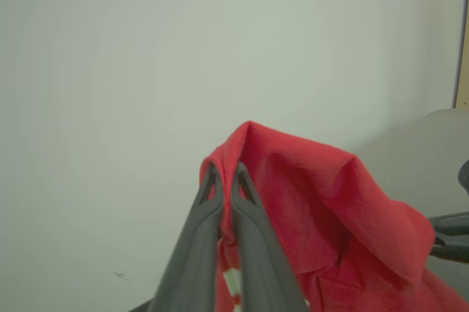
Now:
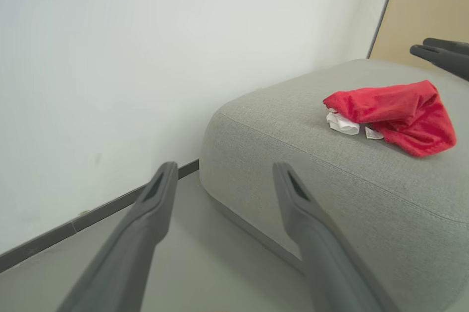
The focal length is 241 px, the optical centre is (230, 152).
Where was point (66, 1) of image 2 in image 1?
[191, 122]
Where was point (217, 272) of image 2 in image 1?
out of view
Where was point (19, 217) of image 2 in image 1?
[153, 273]
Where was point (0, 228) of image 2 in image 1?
[141, 281]
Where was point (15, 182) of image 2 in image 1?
[154, 246]
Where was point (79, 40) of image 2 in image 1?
[198, 144]
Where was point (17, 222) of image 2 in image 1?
[151, 277]
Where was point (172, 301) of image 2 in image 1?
out of view
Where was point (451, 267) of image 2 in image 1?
out of view
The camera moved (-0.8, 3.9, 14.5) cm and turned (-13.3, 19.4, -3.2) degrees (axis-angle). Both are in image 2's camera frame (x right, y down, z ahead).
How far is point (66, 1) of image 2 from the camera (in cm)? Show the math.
In image 1: (191, 122)
Lens distortion: too large to triangulate
Estimated depth ≈ 44.7 cm
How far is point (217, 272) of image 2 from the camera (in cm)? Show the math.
In image 1: out of view, so can't triangulate
Estimated depth ≈ 60.2 cm
